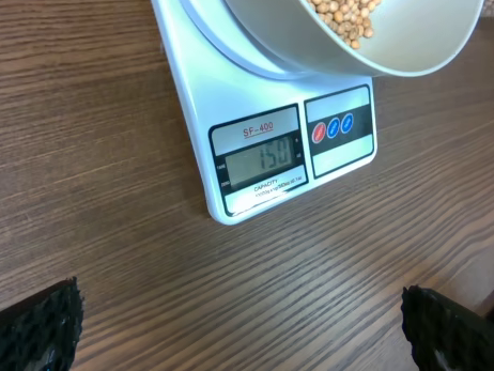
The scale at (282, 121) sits 21.9 centimetres from the camera.
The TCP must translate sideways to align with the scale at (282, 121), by 2.0 centimetres right.
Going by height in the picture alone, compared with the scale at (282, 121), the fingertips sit lower.
